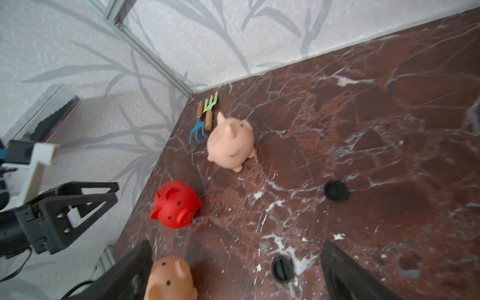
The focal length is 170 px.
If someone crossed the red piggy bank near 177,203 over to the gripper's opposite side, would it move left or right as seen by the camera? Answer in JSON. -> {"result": "right"}
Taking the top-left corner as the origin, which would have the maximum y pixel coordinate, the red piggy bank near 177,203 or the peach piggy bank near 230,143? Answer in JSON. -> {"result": "the red piggy bank"}
